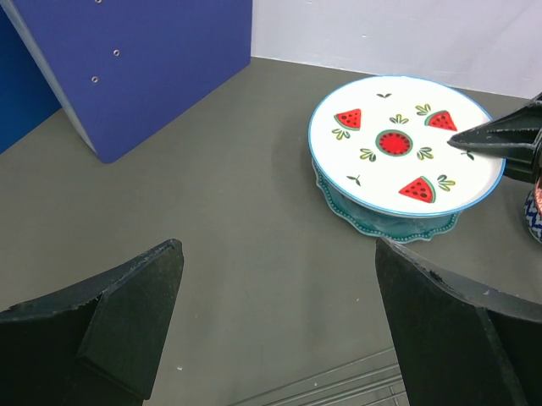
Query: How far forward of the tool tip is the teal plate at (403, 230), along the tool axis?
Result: 5.8 in
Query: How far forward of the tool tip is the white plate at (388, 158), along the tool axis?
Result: 7.4 in
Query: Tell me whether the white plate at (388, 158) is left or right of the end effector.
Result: right
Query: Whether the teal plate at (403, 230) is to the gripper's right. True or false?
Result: true
